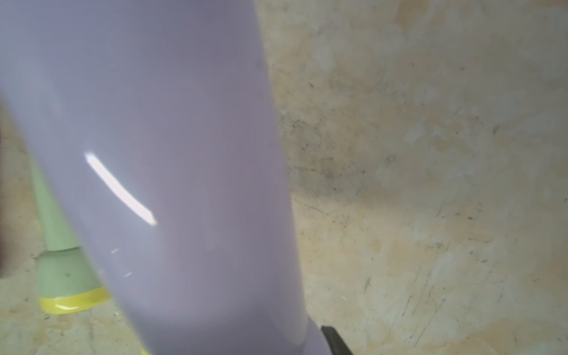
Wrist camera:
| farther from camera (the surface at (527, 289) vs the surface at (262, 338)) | the surface at (527, 289) |
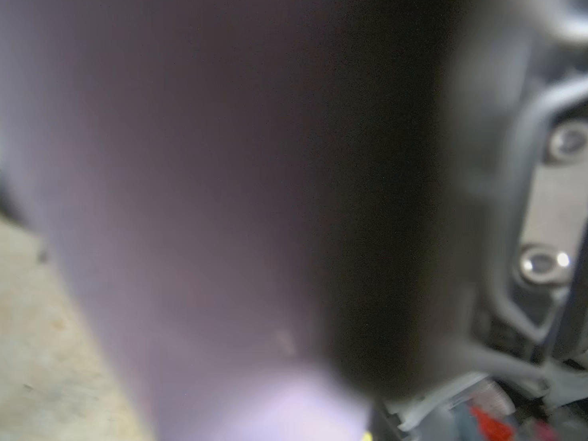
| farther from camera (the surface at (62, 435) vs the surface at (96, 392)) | the surface at (96, 392) |
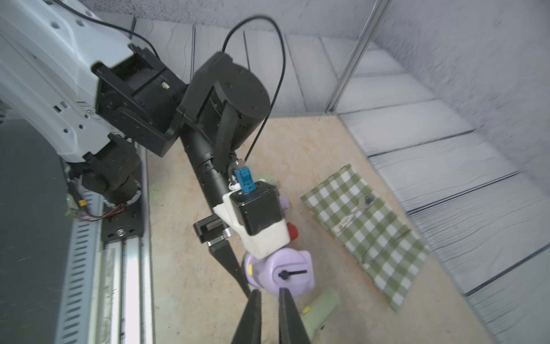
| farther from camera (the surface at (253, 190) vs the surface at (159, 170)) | the surface at (159, 170) |
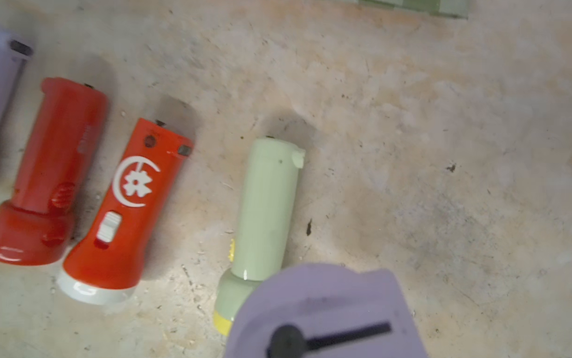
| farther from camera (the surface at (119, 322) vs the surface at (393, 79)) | the surface at (119, 322) |
